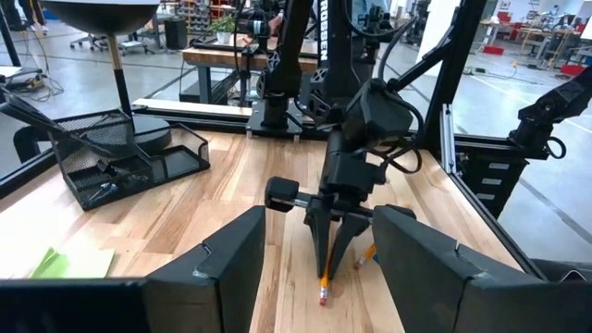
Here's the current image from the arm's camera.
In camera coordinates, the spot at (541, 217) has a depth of 2.02 metres.
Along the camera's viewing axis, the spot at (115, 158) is 0.50 metres out.
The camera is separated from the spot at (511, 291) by 0.05 metres.
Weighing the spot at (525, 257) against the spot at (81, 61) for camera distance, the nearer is the spot at (525, 257).
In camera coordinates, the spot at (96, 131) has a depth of 0.47 metres.
